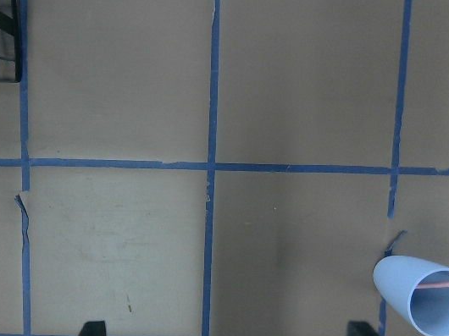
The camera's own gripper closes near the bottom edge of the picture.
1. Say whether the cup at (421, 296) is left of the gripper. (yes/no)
No
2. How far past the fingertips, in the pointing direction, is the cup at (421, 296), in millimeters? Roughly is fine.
Approx. 330 mm.
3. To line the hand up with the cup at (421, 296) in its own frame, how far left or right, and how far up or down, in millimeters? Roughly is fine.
276 mm to the right; 116 mm down.
